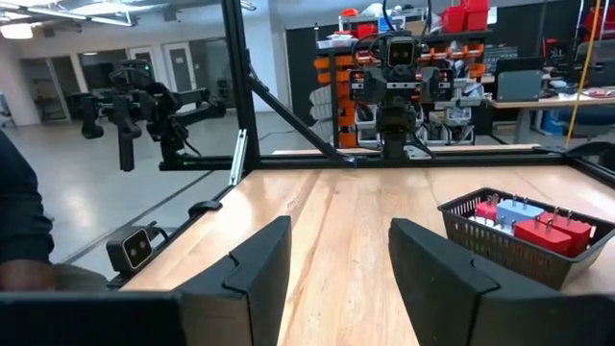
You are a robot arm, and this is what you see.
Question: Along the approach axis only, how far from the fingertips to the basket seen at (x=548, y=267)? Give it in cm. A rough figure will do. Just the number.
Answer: 17

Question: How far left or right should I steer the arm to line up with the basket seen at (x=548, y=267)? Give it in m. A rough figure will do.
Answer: right by 0.24

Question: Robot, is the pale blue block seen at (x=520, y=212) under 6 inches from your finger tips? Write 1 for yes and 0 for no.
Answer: 0

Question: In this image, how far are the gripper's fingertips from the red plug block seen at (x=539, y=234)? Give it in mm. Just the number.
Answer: 335

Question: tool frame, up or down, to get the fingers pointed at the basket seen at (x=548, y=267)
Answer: down

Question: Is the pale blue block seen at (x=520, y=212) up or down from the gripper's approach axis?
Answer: down

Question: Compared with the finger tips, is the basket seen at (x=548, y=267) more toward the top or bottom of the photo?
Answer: bottom

